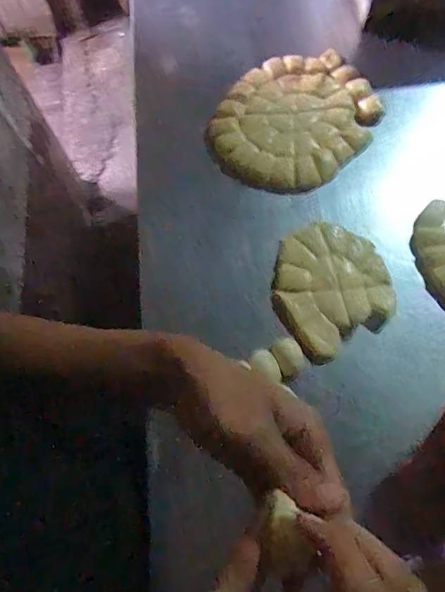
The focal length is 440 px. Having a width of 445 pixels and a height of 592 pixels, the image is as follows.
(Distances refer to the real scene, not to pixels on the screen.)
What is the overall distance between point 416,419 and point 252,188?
0.370m

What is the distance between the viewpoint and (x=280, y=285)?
57.6 cm

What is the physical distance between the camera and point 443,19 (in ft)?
2.414

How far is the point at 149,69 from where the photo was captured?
1040mm

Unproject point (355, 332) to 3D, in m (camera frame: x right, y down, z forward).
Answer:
(0.168, 0.046, 0.560)

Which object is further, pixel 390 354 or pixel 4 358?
pixel 390 354

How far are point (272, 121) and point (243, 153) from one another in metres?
0.073

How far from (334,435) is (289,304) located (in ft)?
0.550

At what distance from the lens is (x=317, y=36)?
42.31 inches

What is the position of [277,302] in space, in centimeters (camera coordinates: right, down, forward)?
(7.1, 0.9, 57.9)

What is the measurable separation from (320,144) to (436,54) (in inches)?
13.32

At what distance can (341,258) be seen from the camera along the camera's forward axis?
0.579 meters

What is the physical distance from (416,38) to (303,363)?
608mm

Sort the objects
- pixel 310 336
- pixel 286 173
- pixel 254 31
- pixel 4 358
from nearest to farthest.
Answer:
pixel 4 358 → pixel 310 336 → pixel 286 173 → pixel 254 31

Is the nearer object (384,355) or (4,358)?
(4,358)

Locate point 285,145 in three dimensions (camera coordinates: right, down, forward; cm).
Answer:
(9.0, -21.6, 63.7)

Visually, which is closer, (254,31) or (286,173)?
(286,173)

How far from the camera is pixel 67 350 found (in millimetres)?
404

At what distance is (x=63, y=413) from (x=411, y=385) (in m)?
0.408

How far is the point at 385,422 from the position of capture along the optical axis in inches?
21.25

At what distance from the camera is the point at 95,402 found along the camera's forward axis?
0.418m

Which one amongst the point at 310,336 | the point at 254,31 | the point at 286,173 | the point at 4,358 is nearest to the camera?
the point at 4,358

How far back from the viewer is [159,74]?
1063 millimetres
